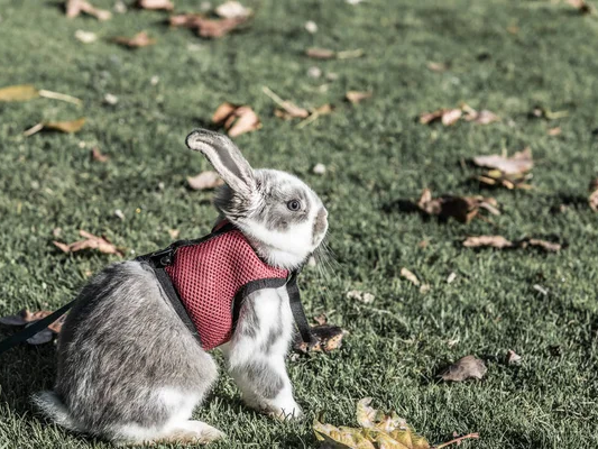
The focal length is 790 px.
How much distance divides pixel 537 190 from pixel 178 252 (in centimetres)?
335

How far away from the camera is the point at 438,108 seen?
6943 millimetres

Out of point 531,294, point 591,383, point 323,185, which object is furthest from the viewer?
point 323,185

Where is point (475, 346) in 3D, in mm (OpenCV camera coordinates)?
(886, 613, 3984)

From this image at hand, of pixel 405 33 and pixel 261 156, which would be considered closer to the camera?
pixel 261 156

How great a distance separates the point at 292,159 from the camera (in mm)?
5965

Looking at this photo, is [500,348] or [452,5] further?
[452,5]

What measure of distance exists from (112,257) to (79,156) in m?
1.46

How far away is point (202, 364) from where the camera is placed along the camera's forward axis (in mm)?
3205

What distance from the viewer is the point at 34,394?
328 centimetres

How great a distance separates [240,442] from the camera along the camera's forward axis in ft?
10.5

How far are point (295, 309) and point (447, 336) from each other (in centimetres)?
103

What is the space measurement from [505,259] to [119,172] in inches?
108

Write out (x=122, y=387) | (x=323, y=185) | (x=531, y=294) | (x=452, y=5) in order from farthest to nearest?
(x=452, y=5) > (x=323, y=185) > (x=531, y=294) > (x=122, y=387)

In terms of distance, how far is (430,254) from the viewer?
485 cm

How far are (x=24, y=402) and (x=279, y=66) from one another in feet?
16.0

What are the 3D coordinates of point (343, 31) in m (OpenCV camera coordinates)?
(0.48, -2.07, 8.47)

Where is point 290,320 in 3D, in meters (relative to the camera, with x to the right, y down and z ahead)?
(-0.04, 0.41, 3.33)

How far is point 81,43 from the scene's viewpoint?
7.93 meters

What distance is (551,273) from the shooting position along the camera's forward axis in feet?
15.3

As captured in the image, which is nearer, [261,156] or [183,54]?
[261,156]

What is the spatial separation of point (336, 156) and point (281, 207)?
2.86 metres

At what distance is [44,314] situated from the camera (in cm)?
408
